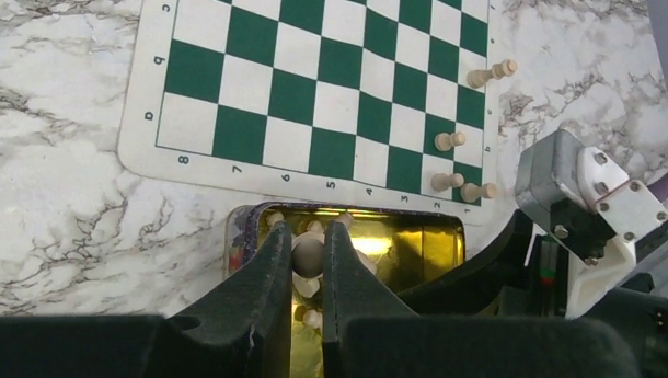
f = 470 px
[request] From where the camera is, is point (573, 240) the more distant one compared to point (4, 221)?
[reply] no
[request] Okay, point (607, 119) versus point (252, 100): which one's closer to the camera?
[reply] point (252, 100)
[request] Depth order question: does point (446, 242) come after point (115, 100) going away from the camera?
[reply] yes
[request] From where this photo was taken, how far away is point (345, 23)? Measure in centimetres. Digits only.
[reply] 38.2
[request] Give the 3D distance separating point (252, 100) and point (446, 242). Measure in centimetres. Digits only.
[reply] 18.4
